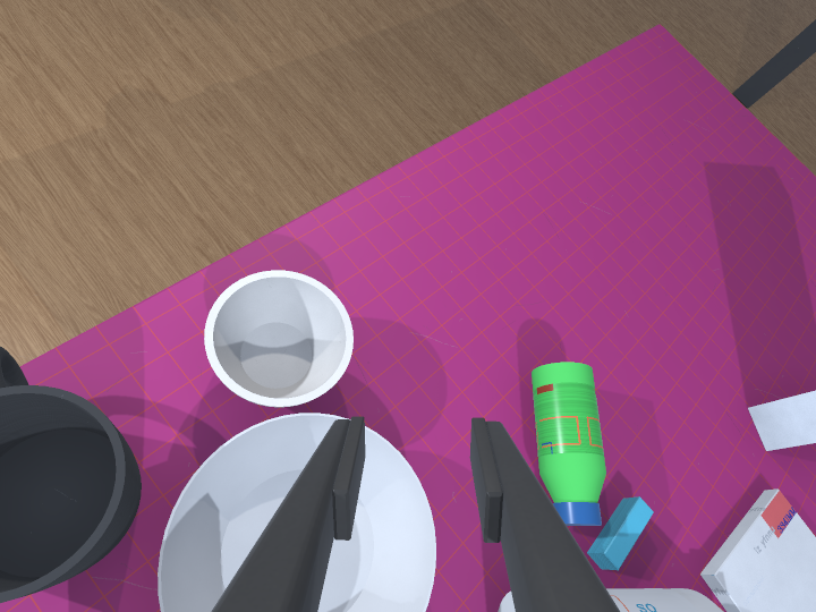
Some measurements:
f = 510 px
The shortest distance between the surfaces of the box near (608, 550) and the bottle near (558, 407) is 1.5 centimeters.
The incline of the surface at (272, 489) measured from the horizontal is 0 degrees.
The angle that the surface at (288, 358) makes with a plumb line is 90 degrees.
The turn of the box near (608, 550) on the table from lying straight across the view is 44 degrees.
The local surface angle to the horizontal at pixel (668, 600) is 61 degrees.
